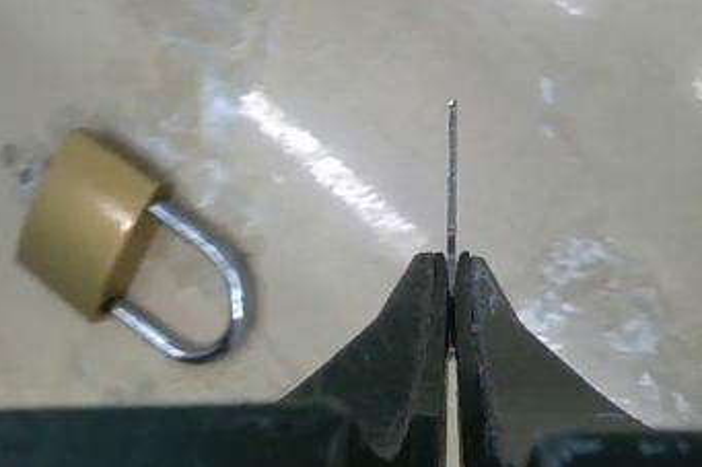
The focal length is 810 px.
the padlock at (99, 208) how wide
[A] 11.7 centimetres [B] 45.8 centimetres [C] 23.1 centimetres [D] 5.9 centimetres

D

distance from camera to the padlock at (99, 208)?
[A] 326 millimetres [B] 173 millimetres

A

